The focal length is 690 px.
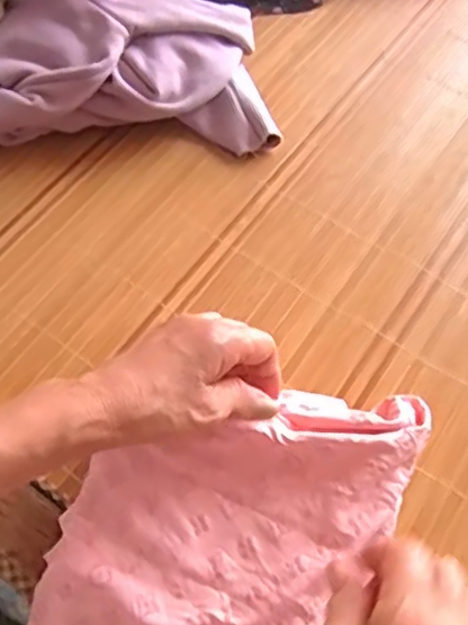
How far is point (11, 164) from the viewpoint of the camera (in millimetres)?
621

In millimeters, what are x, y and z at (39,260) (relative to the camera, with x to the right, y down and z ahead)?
(-161, -43, 561)

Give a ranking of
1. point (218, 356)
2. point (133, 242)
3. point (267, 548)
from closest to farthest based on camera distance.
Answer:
1. point (218, 356)
2. point (267, 548)
3. point (133, 242)

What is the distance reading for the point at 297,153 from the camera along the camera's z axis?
0.625 metres

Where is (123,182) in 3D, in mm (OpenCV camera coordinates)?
(-99, -116, 606)

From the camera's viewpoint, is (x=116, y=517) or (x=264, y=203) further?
(x=264, y=203)

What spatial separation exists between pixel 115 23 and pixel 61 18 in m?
0.054

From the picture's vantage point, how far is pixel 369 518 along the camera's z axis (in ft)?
1.413

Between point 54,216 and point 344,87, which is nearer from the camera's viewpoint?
point 54,216

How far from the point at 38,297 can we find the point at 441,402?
0.317 metres

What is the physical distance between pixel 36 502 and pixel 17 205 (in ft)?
0.863

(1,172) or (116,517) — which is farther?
(1,172)

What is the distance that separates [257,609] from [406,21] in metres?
0.606

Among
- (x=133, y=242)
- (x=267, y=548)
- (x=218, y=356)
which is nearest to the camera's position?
(x=218, y=356)

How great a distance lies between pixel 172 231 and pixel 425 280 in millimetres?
211

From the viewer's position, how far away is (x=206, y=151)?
0.622 m

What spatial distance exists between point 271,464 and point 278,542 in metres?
0.047

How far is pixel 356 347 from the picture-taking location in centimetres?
53.5

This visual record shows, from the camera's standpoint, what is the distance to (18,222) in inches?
22.94

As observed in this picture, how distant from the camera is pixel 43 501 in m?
0.467

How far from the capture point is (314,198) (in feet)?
1.976

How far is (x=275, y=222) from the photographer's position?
1.933 ft

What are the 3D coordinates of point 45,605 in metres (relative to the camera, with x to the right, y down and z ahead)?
(-0.115, 0.178, 0.417)
